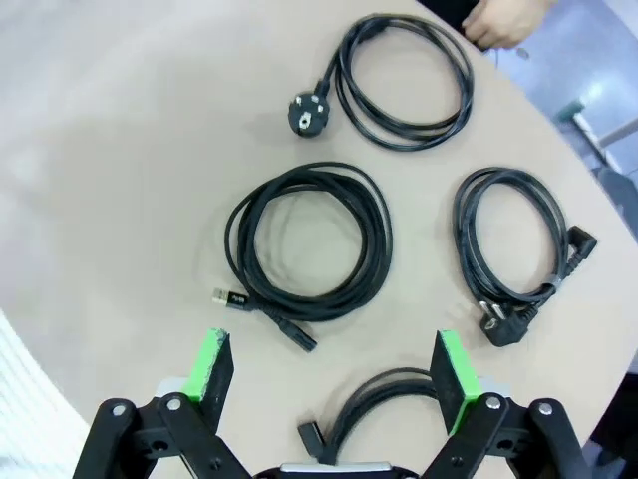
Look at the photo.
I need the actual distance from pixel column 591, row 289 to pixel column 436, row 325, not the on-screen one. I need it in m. The estimated distance from pixel column 436, row 325 to pixel column 591, row 289 is 0.214 m.
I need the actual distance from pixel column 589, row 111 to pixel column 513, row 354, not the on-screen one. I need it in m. The estimated distance from pixel column 513, row 354 to pixel column 589, row 111 is 1.778 m.
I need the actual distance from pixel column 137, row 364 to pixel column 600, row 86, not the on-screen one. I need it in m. The estimated distance from pixel column 600, row 86 to pixel column 137, row 364 is 2.299 m.
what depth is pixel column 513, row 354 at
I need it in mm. The camera is separated from pixel column 513, row 354 by 323 mm.
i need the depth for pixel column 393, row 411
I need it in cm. The camera sees pixel column 393, row 411 at a depth of 30.6 cm.
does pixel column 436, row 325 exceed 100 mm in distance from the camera Yes.
